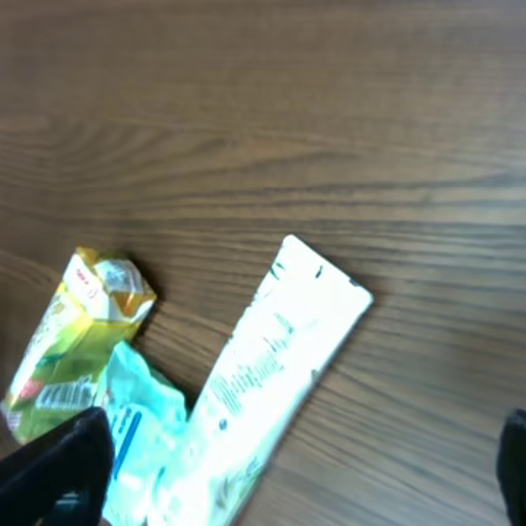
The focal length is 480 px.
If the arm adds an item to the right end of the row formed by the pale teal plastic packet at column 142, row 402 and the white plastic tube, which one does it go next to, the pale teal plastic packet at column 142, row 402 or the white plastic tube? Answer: The white plastic tube
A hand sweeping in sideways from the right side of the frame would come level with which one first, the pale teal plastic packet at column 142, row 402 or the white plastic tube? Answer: The white plastic tube
